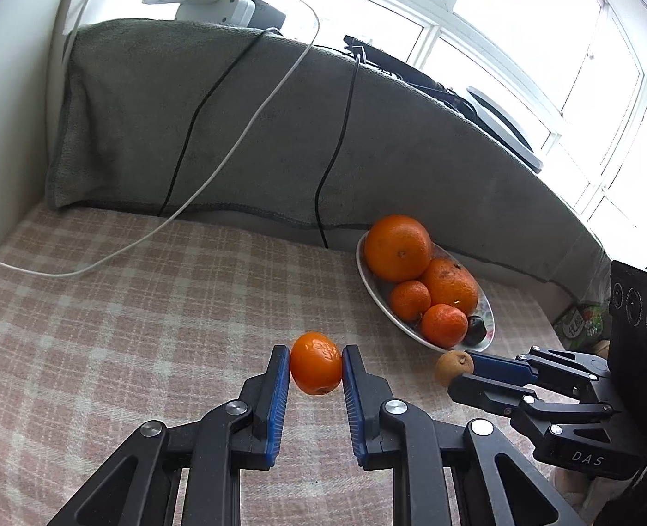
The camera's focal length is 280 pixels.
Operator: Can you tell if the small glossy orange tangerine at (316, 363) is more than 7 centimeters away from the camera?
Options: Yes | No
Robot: Yes
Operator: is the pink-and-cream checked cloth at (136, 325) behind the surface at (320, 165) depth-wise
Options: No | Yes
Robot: No
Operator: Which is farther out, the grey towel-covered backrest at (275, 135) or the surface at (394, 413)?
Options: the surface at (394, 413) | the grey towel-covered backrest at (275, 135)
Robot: the grey towel-covered backrest at (275, 135)
